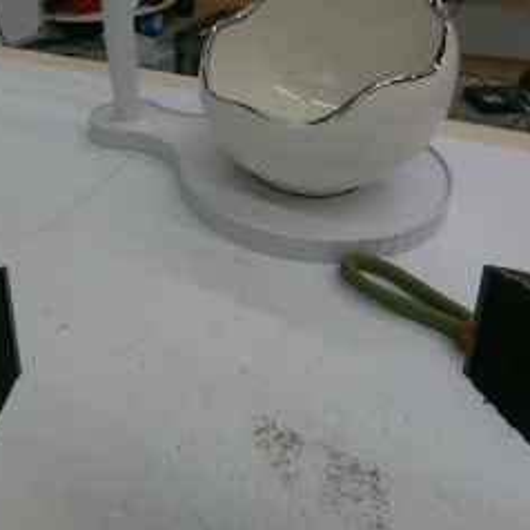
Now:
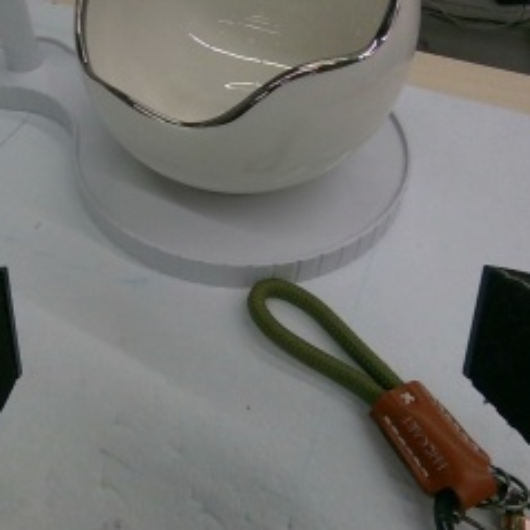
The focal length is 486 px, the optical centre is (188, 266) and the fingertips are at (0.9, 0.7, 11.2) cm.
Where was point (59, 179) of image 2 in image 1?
[165, 194]
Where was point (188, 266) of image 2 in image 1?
[289, 243]
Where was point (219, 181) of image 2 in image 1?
[310, 176]
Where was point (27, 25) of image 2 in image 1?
[135, 87]
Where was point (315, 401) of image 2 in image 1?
[407, 337]
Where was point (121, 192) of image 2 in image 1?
[225, 195]
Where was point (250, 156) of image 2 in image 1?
[337, 155]
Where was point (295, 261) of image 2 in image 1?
[375, 238]
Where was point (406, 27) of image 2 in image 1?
[450, 70]
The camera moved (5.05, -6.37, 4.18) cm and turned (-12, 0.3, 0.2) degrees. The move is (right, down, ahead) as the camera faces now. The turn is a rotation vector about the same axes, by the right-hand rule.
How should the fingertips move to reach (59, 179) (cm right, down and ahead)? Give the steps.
Same point in image 1: (165, 194)
Lens distortion: small
With the camera's turn undone = (165, 194) rotated by (12, -0.3, -0.2) degrees = (161, 85)
Shift in x = 161 - 59 = 102 px
Pixels from centre = 161 - 188 = -27 px
Depth = (focal length · move right - pixels from centre · move ahead) / shift = (486 · 5.05 - (-27) · 4.18) / 102 = (2454.3 - (-112.86)) / 102 = 2567.16 / 102 = 25.2 cm
Right of the camera = (x - centre x) · depth / focal length = (59 - 188) · 25.2 / 486 = -6.7 cm
Down from the camera = (y - centre y) · depth / focal length = (179 - 266) · 25.2 / 486 = -4.5 cm
Offset = (right, down, depth) - fingertips = (-6.7, -4.5, 25.2) - (0.9, 0.7, 11.2) = (-7.6, -5.2, 14.0) cm
Between the fingers? no
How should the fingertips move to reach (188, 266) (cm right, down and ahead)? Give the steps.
Same point in image 1: (289, 243)
Lens distortion: small
With the camera's turn undone = (289, 243) rotated by (12, -0.3, -0.2) degrees = (289, 138)
Shift in y = 138 - 266 = -128 px
Pixels from centre = 138 - 266 = -128 px
Depth = (focal length · move down - pixels from centre · move ahead) / shift = (486 · (-6.37) - (-128) · 4.18) / (-128) = (-3095.82 - (-535.04)) / (-128) = -2560.78 / (-128) = 20.0 cm
Right of the camera = (x - centre x) · depth / focal length = (188 - 188) · 20.0 / 486 = 0.0 cm
Down from the camera = (y - centre y) · depth / focal length = (266 - 266) · 20.0 / 486 = 0.0 cm
Offset = (right, down, depth) - fingertips = (0.0, 0.0, 20.0) - (0.9, 0.7, 11.2) = (-0.9, -0.7, 8.8) cm
Between the fingers? no
